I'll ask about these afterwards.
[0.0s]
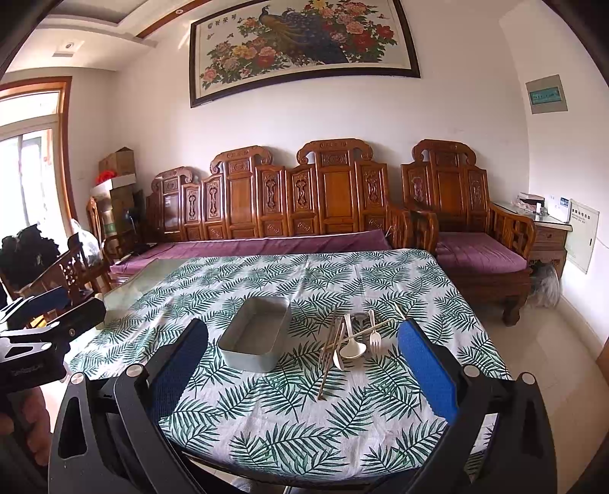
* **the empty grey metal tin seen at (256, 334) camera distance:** 0.54 meters
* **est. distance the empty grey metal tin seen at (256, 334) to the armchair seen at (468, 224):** 1.58 meters
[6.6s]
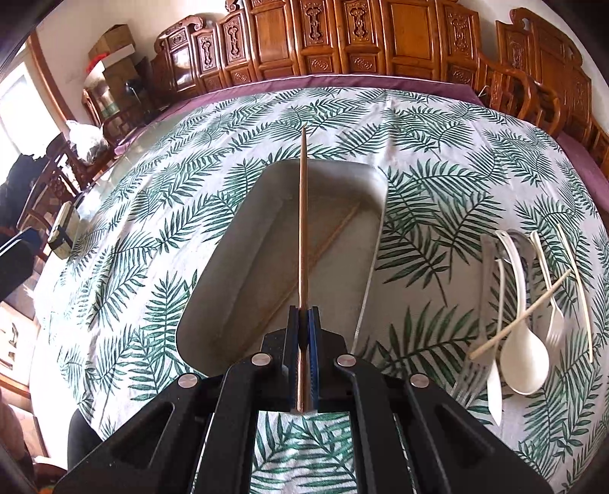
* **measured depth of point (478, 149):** 0.27 meters
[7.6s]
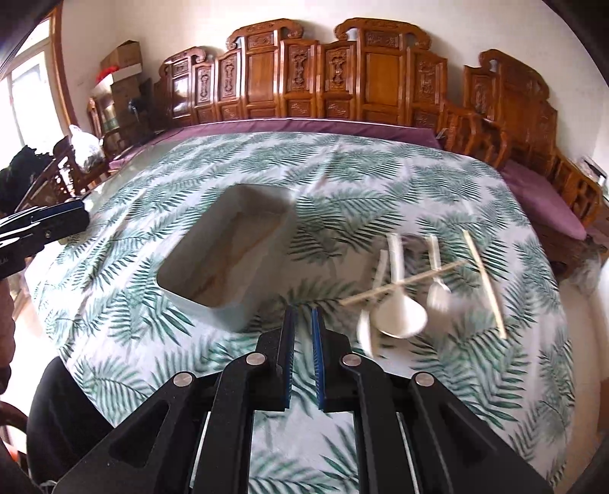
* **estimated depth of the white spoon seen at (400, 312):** 0.24 meters
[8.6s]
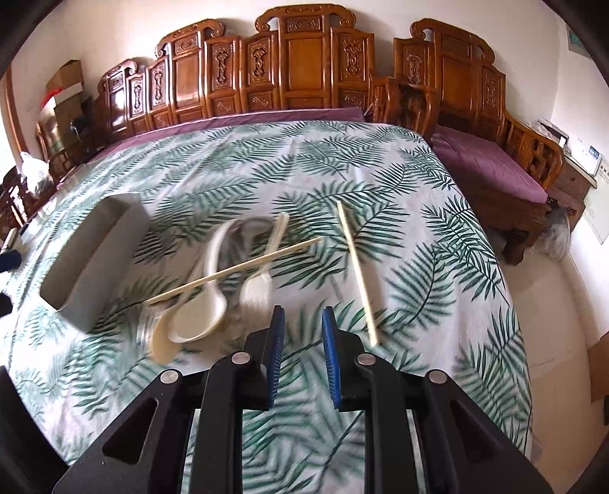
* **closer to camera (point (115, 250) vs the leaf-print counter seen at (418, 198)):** point (115, 250)
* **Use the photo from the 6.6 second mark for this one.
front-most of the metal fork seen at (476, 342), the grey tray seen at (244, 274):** the metal fork
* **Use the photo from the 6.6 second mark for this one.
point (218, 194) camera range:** 0.31 meters
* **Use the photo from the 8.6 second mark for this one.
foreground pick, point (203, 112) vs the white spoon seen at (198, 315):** the white spoon seen at (198, 315)
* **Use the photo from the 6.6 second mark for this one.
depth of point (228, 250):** 0.19 meters
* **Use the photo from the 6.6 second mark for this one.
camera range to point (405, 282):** 0.19 meters
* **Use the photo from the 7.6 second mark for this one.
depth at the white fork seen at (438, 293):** 0.24 meters
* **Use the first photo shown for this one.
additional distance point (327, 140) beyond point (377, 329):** 0.95 meters
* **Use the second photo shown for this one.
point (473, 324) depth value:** 0.16 meters
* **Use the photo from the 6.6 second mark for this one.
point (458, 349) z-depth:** 0.15 meters
